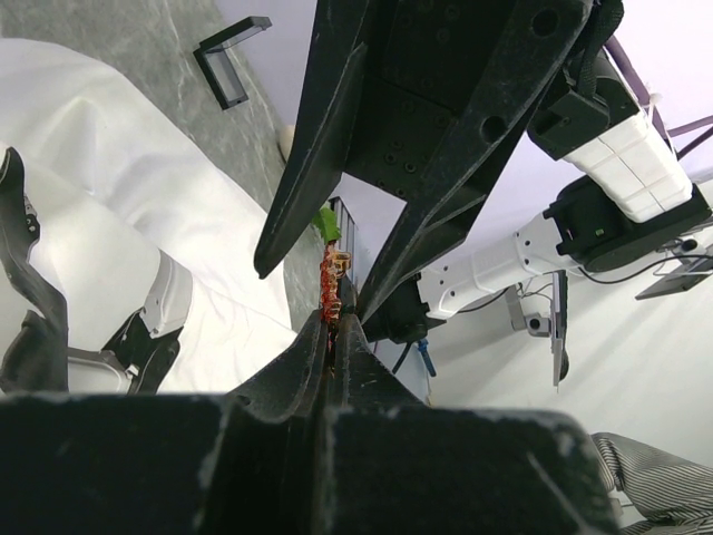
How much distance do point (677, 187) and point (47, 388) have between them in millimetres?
456

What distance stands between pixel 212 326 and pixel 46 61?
0.213 metres

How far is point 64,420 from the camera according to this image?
33mm

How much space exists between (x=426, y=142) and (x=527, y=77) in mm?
55

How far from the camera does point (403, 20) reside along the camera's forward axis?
15.6cm

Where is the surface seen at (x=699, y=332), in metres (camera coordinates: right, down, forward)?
(1.005, 0.182, 1.259)

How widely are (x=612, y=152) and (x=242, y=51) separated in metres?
0.525

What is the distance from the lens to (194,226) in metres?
0.389

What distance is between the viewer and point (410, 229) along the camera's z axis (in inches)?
5.80

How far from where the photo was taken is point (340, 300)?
0.450 feet

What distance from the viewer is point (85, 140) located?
29.4 centimetres

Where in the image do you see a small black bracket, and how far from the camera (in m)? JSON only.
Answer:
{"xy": [208, 74], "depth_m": 0.499}

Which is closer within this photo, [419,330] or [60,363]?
[60,363]

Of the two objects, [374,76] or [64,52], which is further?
[64,52]

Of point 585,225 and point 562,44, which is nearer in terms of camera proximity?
point 562,44

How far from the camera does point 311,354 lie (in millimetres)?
103

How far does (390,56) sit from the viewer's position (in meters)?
0.165

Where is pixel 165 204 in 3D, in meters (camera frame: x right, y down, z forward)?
(-0.156, -0.054, 0.358)

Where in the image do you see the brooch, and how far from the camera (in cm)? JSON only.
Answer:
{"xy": [330, 287], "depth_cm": 13.6}
